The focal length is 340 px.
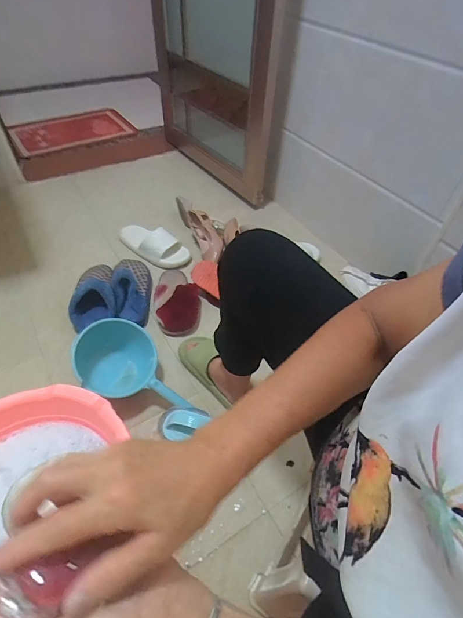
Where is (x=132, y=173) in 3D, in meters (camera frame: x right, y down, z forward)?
(-0.453, -0.620, 1.551)

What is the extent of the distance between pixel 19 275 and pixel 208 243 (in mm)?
623

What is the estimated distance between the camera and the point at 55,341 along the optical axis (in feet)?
3.01

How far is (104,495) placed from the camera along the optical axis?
0.693ft

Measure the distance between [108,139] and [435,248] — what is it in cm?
157.9

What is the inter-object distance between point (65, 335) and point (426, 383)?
914mm

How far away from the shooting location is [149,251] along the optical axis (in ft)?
3.75

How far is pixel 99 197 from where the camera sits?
1.44 metres

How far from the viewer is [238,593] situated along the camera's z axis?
60.3cm

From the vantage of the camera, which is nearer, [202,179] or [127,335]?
[127,335]

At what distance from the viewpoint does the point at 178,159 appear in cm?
165.0

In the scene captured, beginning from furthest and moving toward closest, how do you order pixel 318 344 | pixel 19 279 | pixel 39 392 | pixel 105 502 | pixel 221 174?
pixel 221 174
pixel 19 279
pixel 39 392
pixel 318 344
pixel 105 502

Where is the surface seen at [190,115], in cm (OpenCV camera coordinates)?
(-18.5, -88.1, 155.0)

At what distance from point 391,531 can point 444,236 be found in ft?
2.60

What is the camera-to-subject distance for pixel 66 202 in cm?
133.6

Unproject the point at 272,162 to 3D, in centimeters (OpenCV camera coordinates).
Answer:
(15.6, -56.7, 131.3)

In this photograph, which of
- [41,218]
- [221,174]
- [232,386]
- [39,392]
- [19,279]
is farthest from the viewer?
[221,174]

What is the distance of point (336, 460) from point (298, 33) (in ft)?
4.14

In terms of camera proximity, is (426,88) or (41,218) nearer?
(426,88)

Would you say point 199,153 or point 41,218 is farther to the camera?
point 199,153

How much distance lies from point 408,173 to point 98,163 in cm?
151.1

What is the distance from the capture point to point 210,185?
1.46m

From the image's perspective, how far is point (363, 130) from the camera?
1018 mm
